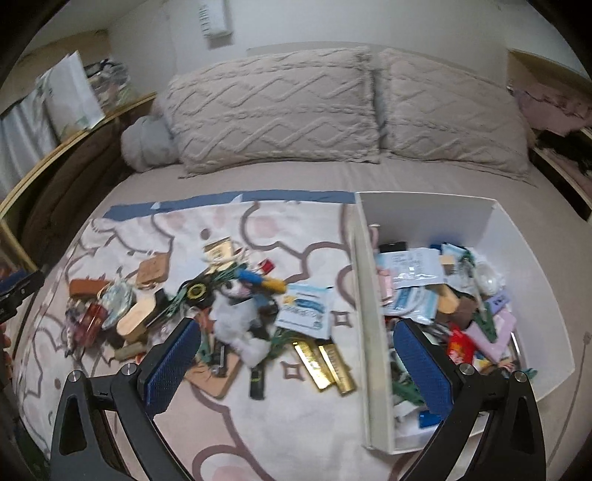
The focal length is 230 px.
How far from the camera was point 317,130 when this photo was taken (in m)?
0.594

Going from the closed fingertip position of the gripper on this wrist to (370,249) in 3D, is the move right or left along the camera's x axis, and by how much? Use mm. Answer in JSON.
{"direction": "right", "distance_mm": 74}

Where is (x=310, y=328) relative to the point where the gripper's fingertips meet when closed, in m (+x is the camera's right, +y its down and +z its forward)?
(0.014, 0.053, 0.136)

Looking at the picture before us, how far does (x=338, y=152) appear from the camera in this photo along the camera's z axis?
630 millimetres

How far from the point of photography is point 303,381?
0.793ft

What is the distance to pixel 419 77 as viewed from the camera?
0.466 m

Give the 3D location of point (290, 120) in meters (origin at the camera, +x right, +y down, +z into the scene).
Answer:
(-0.023, -0.386, 0.579)

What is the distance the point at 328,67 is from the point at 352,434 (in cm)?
80.2

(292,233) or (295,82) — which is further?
(295,82)

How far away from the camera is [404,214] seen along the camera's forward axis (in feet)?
1.041

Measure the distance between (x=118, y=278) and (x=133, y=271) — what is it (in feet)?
0.157

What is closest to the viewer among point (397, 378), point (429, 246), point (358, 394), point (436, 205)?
point (397, 378)

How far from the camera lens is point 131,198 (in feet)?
2.013

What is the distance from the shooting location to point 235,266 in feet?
1.078

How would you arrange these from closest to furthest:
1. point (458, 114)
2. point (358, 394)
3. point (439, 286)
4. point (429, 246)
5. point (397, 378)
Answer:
point (397, 378) → point (358, 394) → point (439, 286) → point (429, 246) → point (458, 114)

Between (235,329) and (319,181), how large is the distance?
0.445 metres

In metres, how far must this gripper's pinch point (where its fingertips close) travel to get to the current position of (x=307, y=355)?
0.156

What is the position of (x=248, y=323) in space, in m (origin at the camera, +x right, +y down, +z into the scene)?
(-0.058, 0.079, 0.250)

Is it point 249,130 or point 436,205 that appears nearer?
point 436,205

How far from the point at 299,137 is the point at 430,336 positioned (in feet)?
1.980

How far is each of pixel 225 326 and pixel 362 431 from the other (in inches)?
7.93

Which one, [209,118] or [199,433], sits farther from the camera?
[209,118]

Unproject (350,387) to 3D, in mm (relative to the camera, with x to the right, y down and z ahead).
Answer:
(60, 153, 225)

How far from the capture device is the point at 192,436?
0.627 feet

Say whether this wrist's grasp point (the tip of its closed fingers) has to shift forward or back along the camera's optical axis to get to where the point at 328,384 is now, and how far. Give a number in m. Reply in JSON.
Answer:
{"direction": "forward", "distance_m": 0.101}

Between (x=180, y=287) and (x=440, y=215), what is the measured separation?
1.415ft

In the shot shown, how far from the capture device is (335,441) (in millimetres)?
187
